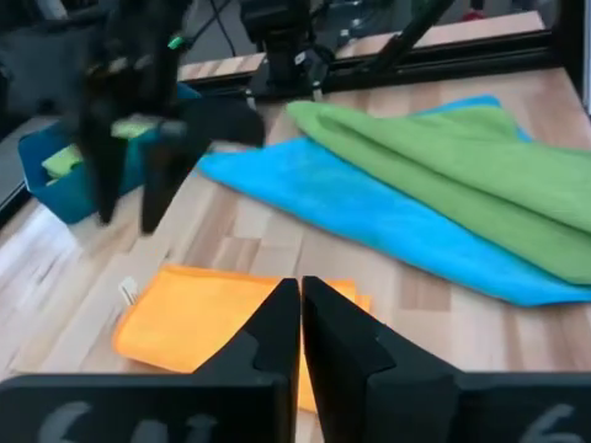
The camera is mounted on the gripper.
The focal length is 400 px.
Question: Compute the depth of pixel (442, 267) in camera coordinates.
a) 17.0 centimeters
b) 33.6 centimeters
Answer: b

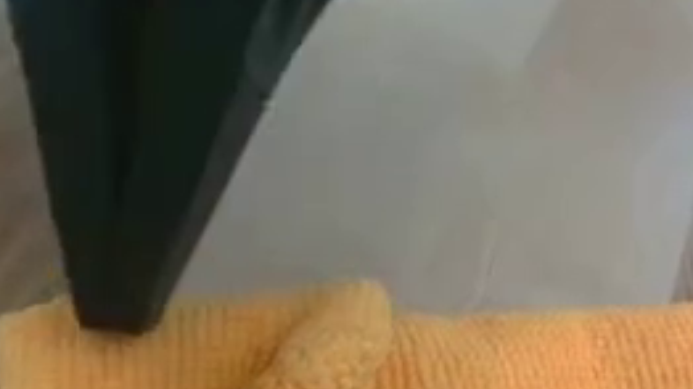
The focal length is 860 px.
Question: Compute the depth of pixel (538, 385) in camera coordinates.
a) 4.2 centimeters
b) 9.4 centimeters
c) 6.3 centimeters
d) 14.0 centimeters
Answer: d

